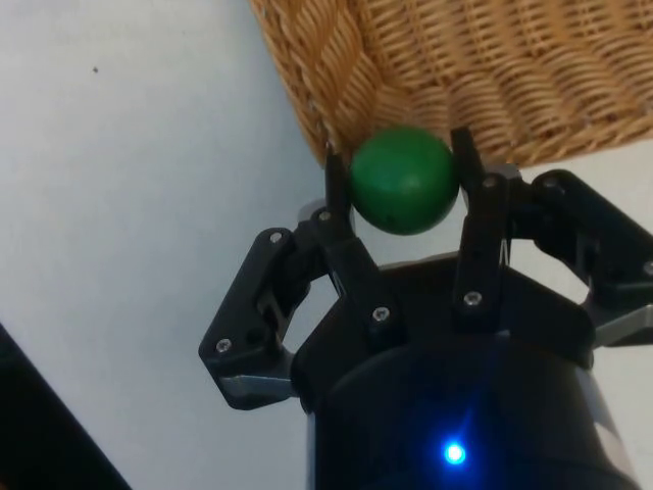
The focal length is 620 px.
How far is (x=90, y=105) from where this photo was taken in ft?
1.171

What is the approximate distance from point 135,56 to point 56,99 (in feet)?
0.189

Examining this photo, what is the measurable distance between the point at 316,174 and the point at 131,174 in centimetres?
11.5

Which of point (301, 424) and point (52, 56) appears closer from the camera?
point (52, 56)

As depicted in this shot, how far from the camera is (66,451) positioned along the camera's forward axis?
23.82 inches

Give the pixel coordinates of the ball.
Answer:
[403, 179]

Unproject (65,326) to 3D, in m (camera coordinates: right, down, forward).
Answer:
(-0.199, 0.053, 0.474)

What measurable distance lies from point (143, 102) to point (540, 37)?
213mm

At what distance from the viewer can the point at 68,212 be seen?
406 millimetres

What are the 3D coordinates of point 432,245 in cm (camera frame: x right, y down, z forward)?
(6.6, -0.7, 39.4)

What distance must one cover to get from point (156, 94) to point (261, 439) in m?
0.319

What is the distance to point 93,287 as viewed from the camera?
446 millimetres

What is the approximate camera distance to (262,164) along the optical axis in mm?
370

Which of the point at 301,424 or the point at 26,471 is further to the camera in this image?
the point at 26,471

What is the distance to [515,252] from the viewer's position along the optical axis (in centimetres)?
39.3

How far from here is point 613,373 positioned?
0.452 metres

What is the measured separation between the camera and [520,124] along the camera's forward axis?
11.17 inches

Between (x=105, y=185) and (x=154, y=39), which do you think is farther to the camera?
(x=105, y=185)
